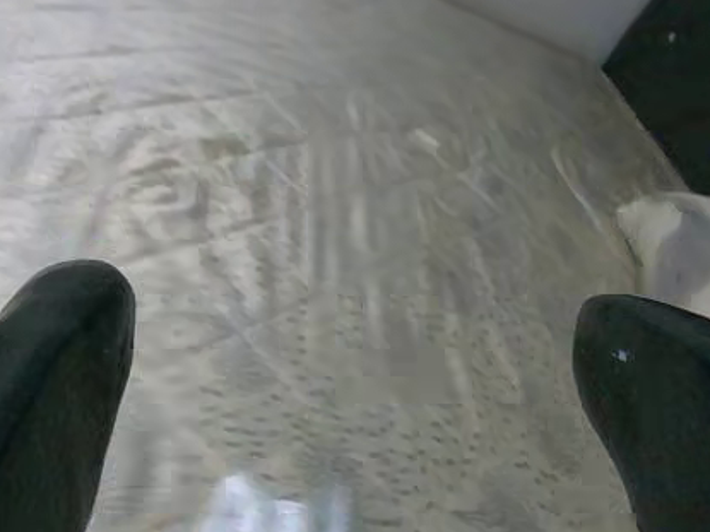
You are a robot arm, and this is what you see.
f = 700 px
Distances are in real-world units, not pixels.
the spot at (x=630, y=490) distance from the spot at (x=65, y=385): 7.1 centimeters
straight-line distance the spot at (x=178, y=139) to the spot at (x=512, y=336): 39.2 centimeters
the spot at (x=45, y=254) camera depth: 51.5 centimeters
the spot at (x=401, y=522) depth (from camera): 49.0 centimeters
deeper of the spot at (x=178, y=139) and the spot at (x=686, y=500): the spot at (x=178, y=139)
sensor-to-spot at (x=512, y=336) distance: 71.3 centimeters
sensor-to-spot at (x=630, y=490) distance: 9.2 centimeters
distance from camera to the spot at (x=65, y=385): 7.2 centimeters
